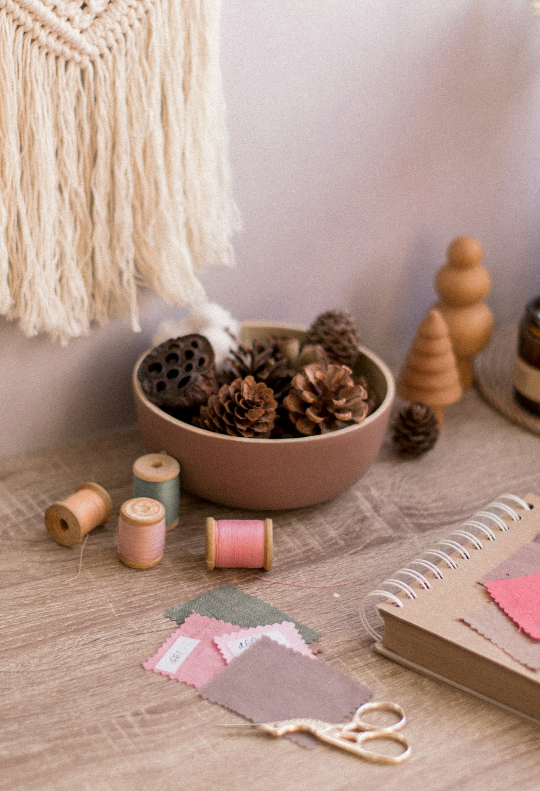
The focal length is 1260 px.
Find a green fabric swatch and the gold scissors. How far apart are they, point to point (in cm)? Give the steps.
Green fabric swatch: at (236, 611), depth ~ 79.8 cm
Gold scissors: at (350, 732), depth ~ 71.7 cm
Offset across the image ~ 8.7 cm
Depth offset = 79.8 - 71.7 = 8.1 cm
Straight-line distance = sqrt(offset across the image**2 + depth offset**2) = sqrt(8.7**2 + 8.1**2) = 11.9 cm
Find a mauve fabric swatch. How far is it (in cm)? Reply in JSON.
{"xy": [284, 688], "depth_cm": 74.2}
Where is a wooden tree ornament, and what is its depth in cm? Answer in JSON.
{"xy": [464, 303], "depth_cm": 107.4}
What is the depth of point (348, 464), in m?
0.875
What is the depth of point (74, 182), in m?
0.868
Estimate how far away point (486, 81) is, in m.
1.083
